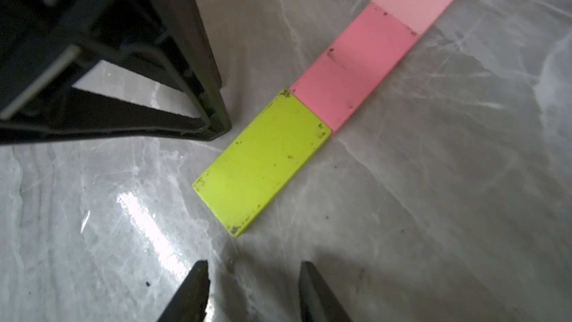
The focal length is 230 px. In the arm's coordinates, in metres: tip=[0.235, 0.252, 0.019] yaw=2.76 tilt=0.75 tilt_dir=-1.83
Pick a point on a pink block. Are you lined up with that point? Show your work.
Pink block: at (354, 70)
Spot straight below the gripper: (258, 268)
Error right in the picture: about 0.047 m
Error up in the picture: about 0.082 m
Picture right, in the arm's axes = (cos(yaw), sin(yaw)) = (cos(2.76), sin(2.76)) = (-0.928, 0.372)
Picture up, in the arm's axes = (-sin(yaw), cos(yaw)) = (-0.372, -0.928)
Move = error right * picture right + error up * picture up = 0.047 * (-0.928, 0.372) + 0.082 * (-0.372, -0.928) = (-0.074, -0.059) m
Target = tip + move = (0.235, 0.252) + (-0.074, -0.059) = (0.161, 0.193) m
Length of the move = sqrt((-0.074)^2 + (-0.059)^2) = 0.095 m
Lined up (within 0.02 m)? 0.095 >= 0.02, so no
